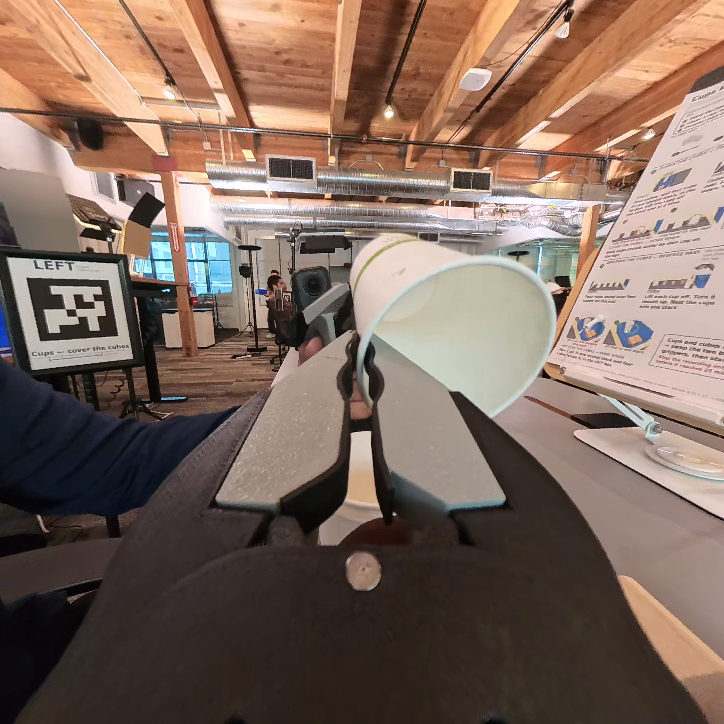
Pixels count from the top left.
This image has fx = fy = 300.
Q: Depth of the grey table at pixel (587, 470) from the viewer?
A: I'd estimate 0.398 m.
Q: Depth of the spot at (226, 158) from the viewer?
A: I'd estimate 4.394 m.
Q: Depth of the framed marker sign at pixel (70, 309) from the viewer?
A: I'd estimate 0.767 m.
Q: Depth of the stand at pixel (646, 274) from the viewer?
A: I'd estimate 0.401 m.
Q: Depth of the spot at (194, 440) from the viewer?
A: I'd estimate 0.377 m.
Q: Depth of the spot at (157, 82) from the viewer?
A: I'd estimate 3.465 m.
